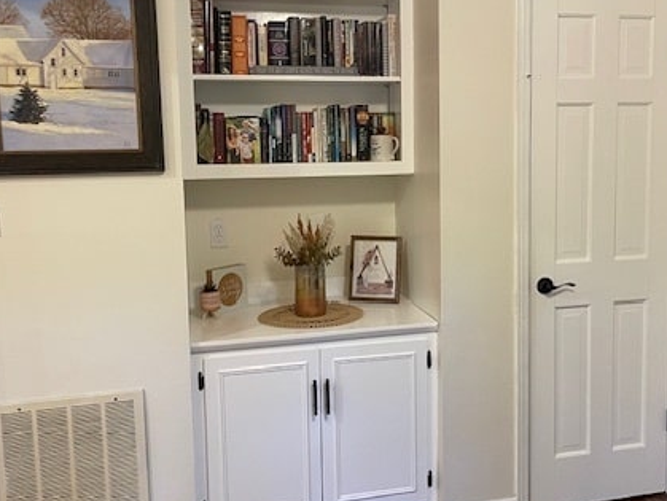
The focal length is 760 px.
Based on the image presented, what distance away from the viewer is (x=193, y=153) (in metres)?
2.80

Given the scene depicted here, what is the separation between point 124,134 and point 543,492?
6.67ft

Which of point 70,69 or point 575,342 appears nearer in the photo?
point 70,69

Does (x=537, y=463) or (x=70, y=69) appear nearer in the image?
(x=70, y=69)

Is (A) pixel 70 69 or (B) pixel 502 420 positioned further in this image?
(B) pixel 502 420

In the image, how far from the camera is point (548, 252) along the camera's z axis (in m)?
2.83

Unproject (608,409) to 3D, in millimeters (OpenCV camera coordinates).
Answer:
(1094, 634, 2960)

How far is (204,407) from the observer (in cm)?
269

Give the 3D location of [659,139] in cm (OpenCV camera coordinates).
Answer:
(126, -43, 285)

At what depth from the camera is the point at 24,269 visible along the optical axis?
2469 millimetres

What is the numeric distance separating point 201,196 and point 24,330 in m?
0.92

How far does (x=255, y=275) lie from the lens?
10.6 feet

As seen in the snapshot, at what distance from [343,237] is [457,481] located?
1.10 m

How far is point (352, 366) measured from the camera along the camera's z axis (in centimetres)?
278

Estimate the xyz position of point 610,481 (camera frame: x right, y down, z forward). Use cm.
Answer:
(111, 93, 300)

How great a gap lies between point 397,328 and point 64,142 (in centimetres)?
128

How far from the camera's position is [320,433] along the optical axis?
2.79 meters

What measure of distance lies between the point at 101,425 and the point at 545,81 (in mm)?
1941

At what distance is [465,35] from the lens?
2.66 meters

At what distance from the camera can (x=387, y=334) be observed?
2.79m

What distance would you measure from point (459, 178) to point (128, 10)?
4.02ft
